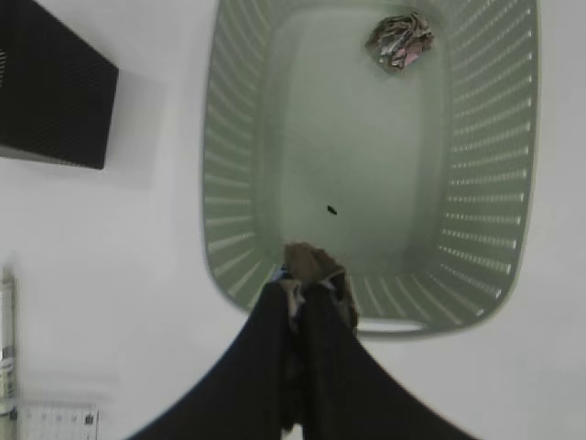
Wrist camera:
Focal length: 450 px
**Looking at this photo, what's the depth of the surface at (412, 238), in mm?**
Approx. 294 mm.

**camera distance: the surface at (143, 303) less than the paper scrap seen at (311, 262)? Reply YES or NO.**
NO.

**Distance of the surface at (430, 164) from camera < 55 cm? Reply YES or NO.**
YES.

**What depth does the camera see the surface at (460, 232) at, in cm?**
Approx. 27 cm.

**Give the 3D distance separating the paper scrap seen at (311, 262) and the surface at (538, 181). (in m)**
Approx. 0.23 m.

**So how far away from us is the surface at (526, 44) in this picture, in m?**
Approx. 0.23 m.

